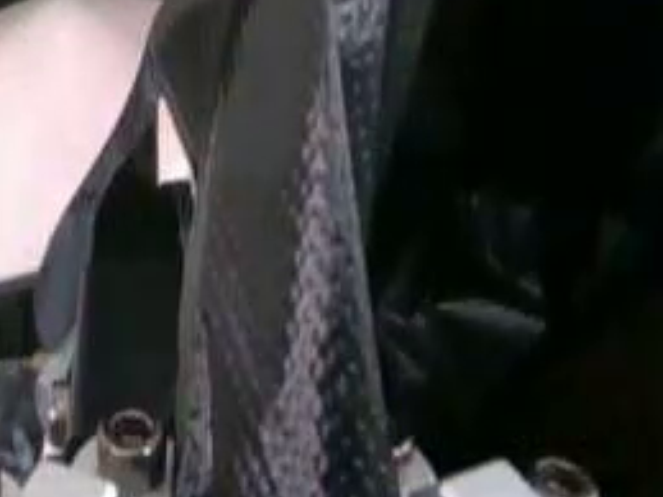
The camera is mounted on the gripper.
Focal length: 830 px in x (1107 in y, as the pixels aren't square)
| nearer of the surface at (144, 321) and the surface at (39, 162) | the surface at (144, 321) |
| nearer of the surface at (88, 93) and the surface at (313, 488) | the surface at (313, 488) |
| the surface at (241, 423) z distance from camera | 9 cm |
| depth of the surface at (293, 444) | 9 cm |
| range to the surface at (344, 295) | 9 cm |
